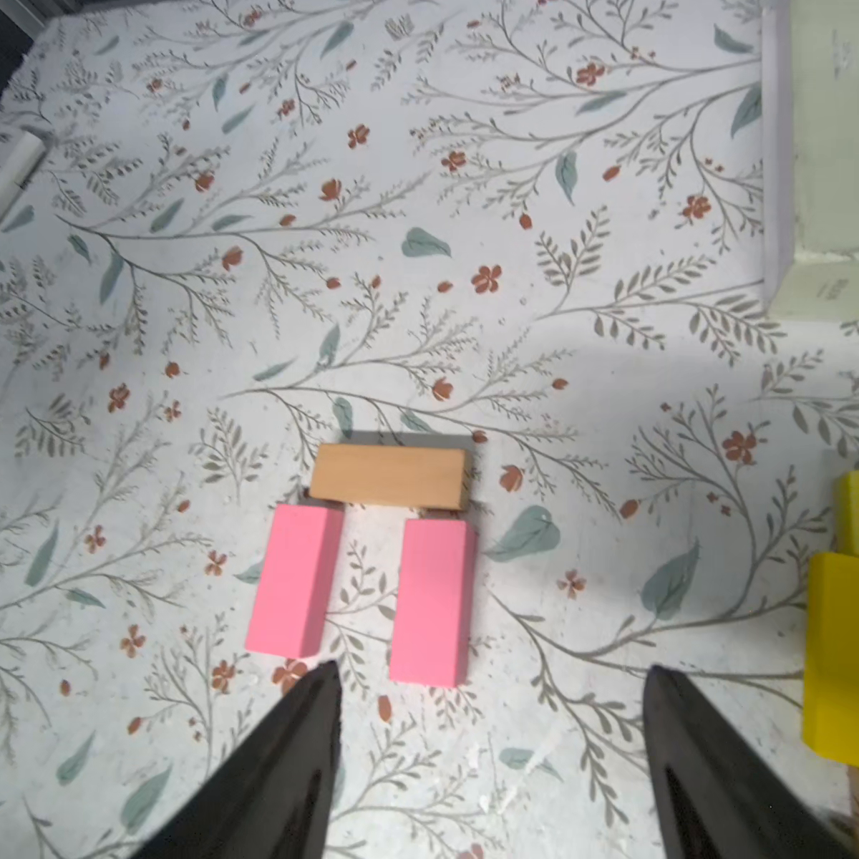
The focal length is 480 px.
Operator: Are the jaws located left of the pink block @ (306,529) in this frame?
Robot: No.
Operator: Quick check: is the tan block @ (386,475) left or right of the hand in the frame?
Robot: left
